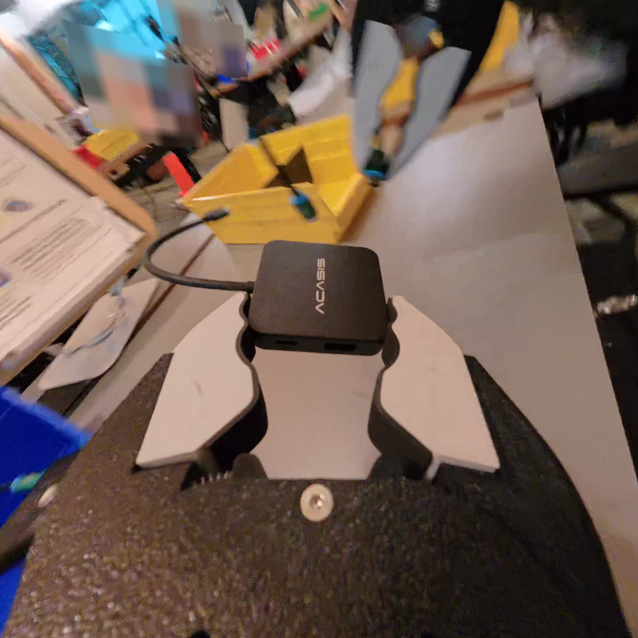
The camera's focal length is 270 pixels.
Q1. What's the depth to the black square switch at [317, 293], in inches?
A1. 4.8 in.

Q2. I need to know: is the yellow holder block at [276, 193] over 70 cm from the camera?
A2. Nope.

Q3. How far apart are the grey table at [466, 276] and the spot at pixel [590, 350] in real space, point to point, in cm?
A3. 12.1 cm.

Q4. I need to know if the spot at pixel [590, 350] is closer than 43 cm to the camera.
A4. Yep.

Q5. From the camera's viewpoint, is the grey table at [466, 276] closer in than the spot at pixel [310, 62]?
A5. Yep.

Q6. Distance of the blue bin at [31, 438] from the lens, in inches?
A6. 12.3 in.

